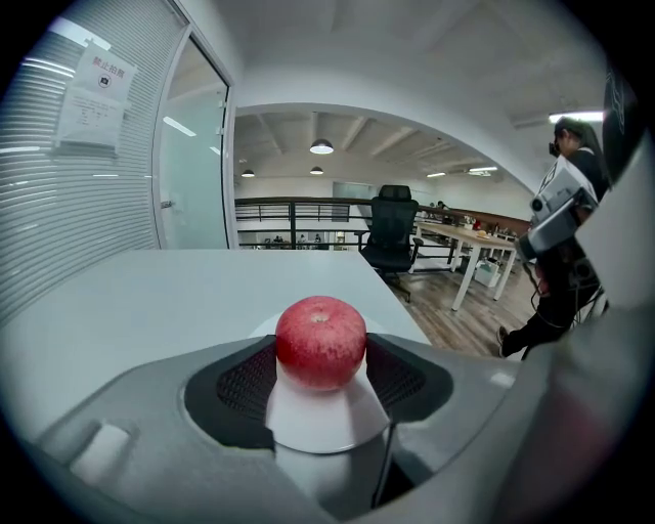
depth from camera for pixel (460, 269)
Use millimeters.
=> 2157 mm
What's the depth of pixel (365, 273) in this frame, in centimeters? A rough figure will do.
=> 32 cm
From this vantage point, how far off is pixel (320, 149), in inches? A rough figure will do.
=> 118 in
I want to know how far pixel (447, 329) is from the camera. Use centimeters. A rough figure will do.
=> 107 cm
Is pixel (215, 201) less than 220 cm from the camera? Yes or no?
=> yes
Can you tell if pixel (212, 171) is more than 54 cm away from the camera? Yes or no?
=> yes
